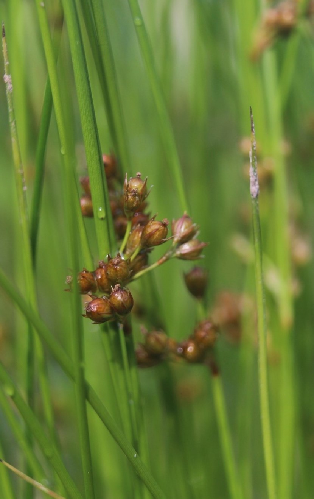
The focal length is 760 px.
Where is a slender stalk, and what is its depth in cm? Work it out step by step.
Pixel: (75, 252)
Edge pixels: (40, 4), (92, 497)
Size in the image = √((92 - 40)² + (497 - 4)²) = 496 px
True size ≈ 4.5 cm
Depth = focal length · true size / size in the image = 760 · 4.5 / 496 = 6.9 cm
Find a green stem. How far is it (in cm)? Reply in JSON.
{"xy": [125, 236], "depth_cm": 7.7}
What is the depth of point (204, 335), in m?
0.088
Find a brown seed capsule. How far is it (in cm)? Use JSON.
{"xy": [134, 194], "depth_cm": 7.6}
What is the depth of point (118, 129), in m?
0.086
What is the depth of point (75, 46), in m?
0.071
